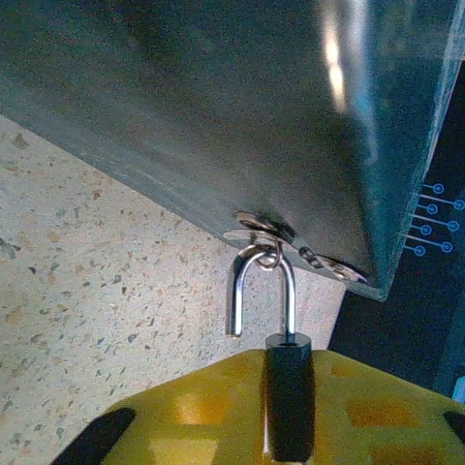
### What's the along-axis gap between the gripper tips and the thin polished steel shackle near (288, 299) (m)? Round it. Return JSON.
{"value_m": 0.01}

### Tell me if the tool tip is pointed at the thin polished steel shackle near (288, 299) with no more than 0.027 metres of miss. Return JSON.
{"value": true}

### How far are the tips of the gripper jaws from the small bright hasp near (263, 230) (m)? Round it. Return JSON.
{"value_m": 0.04}

